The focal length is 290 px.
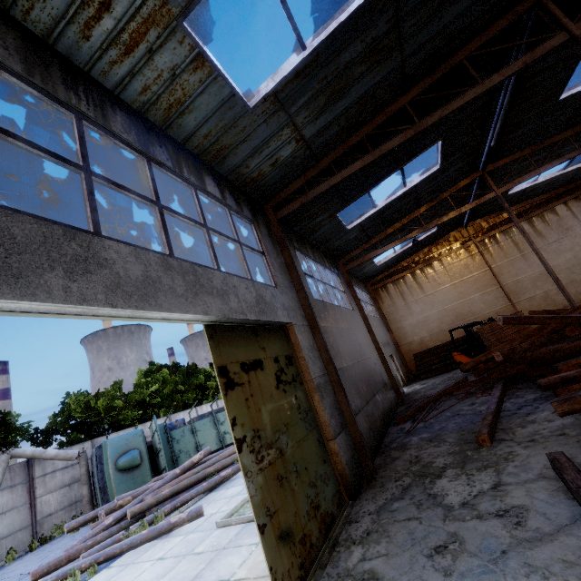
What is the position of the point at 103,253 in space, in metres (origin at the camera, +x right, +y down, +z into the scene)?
(-2.12, -0.42, 3.29)

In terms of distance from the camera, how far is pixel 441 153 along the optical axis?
11008mm

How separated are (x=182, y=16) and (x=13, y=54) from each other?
231cm

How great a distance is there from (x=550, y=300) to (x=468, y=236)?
20.6 ft

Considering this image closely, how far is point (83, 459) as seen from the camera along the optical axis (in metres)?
15.2

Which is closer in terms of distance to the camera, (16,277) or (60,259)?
(16,277)

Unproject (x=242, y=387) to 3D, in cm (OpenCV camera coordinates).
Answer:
(-78, 157, 473)

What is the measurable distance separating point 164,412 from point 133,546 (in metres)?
16.9

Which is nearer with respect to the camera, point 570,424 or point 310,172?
point 570,424

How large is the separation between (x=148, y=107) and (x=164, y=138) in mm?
539

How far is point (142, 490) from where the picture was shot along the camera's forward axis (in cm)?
1155

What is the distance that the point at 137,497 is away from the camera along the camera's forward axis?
37.2 ft

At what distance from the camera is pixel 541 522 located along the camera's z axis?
11.7 ft

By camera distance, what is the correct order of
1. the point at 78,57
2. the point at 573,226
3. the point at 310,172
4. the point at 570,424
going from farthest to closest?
the point at 573,226 → the point at 310,172 → the point at 570,424 → the point at 78,57

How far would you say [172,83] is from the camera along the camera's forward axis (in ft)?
16.8

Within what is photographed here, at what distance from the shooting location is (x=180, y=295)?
408cm

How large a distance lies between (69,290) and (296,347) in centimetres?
493

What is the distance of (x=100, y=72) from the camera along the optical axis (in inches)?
179

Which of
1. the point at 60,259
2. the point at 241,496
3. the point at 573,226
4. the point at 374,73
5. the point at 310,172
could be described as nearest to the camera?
the point at 60,259

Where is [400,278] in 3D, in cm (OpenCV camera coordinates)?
(854, -95, 2248)

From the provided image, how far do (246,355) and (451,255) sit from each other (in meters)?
20.6

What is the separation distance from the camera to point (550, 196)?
1911cm

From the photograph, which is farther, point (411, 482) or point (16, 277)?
point (411, 482)
